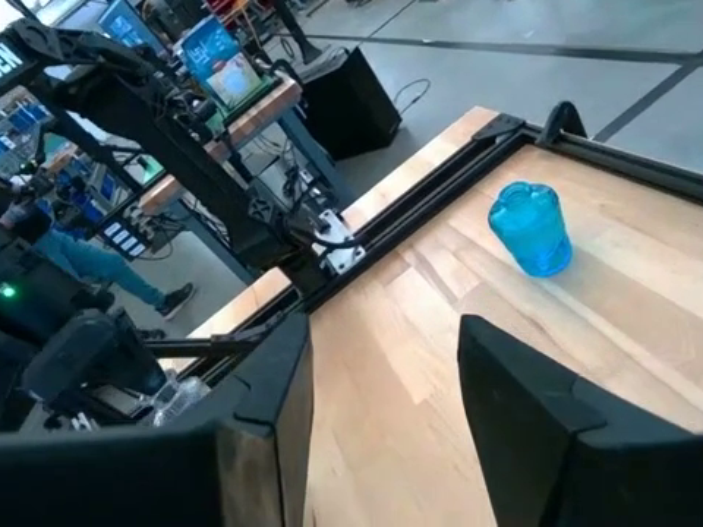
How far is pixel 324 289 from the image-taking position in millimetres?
702

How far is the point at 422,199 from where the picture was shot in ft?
2.413

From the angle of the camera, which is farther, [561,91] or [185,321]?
[185,321]

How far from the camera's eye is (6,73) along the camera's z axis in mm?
371

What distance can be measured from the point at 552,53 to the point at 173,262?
287.4 centimetres

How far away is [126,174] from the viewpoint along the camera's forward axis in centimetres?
200.9

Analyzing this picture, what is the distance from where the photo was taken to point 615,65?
7.433 feet

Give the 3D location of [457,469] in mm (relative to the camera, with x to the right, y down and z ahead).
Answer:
(93, 181, 418)

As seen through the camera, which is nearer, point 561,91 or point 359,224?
point 359,224

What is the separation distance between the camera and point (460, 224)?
2.133 ft

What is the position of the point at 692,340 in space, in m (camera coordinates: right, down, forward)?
(0.273, 0.062, 0.380)

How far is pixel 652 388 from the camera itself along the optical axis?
37.2 centimetres

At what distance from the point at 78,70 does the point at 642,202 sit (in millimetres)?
598

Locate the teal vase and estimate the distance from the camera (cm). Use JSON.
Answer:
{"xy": [532, 227], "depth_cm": 46.4}

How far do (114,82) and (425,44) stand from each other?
155.79 inches

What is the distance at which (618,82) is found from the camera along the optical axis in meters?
2.153

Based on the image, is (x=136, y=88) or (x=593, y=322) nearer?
(x=593, y=322)

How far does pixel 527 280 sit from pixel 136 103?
457mm
